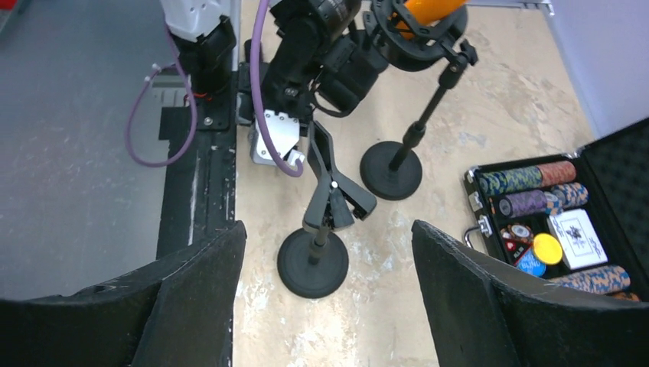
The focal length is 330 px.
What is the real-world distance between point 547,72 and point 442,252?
795mm

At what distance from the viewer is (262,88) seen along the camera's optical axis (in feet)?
1.461

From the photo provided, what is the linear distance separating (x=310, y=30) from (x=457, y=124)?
1.353ft

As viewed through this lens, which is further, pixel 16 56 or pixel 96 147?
pixel 16 56

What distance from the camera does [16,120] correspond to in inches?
21.32

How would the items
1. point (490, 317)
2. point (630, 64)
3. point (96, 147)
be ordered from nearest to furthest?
point (490, 317), point (96, 147), point (630, 64)

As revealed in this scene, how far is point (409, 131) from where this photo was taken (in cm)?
45.8

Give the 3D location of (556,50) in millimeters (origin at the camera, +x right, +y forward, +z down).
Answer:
(511, 745, -311)

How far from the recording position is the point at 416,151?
610 mm

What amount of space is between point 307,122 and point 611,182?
0.528 metres

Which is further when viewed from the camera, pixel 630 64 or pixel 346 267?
pixel 630 64

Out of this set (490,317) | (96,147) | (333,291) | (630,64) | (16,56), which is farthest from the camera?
(630,64)

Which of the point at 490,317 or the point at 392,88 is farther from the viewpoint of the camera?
the point at 392,88

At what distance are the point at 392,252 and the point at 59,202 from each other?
1.712 ft

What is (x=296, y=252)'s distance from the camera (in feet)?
1.671

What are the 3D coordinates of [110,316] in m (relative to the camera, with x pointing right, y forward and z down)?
(-0.042, 0.063, 0.025)

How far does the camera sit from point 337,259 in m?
0.514

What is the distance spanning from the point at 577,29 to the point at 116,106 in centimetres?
96.1

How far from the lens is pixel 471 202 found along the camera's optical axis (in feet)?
1.857

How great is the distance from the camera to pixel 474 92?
0.675m

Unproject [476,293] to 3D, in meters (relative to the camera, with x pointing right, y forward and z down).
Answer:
(0.039, 0.089, 0.028)

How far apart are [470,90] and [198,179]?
551mm

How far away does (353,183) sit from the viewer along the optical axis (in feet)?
0.761
